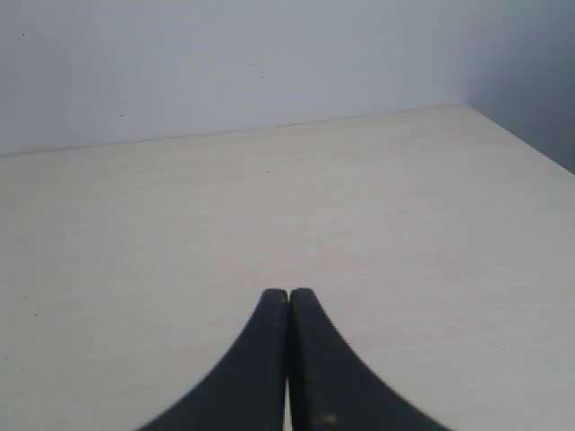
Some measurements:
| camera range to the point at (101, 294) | 0.383 m |
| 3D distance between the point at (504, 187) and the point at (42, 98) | 0.586 m |
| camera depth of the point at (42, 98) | 0.597 m |
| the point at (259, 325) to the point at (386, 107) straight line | 0.618 m |
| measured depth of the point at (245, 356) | 0.082 m |
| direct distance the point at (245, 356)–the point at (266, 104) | 0.583 m |
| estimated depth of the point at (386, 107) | 0.668 m |
